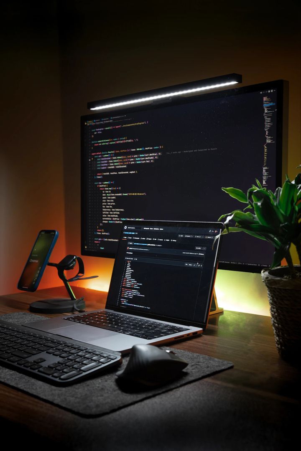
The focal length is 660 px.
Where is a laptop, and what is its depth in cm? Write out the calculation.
Pixel: (151, 288)
Opposite edges: (80, 341), (223, 227)
Apparent size = √((223 − 80)² + (341 − 227)²) = 183 px
Actual size ≈ 39.5 cm
Depth = focal length × actual size ÷ apparent size = 660 × 39.5 ÷ 183 = 142.5 cm
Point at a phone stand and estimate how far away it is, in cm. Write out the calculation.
Pixel: (63, 301)
Opposite edges: (52, 312), (80, 257)
Apparent size = √((80 − 52)² + (312 − 257)²) = 62 px
Actual size ≈ 15.2 cm
Depth = focal length × actual size ÷ apparent size = 660 × 15.2 ÷ 62 = 161.8 cm
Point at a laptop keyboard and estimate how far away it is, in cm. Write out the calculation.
Pixel: (126, 324)
Opposite edges: (63, 317), (188, 330)
Apparent size = √((188 − 63)² + (330 − 317)²) = 126 px
Actual size ≈ 26.1 cm
Depth = focal length × actual size ÷ apparent size = 660 × 26.1 ÷ 126 = 136.7 cm
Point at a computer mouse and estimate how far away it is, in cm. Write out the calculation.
Pixel: (151, 366)
Opposite edges: (116, 373), (187, 363)
Apparent size = √((187 − 116)² + (373 − 363)²) = 72 px
Actual size ≈ 11.8 cm
Depth = focal length × actual size ÷ apparent size = 660 × 11.8 ÷ 72 = 108.2 cm
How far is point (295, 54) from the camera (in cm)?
152.1
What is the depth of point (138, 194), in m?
1.67
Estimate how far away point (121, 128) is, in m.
1.69
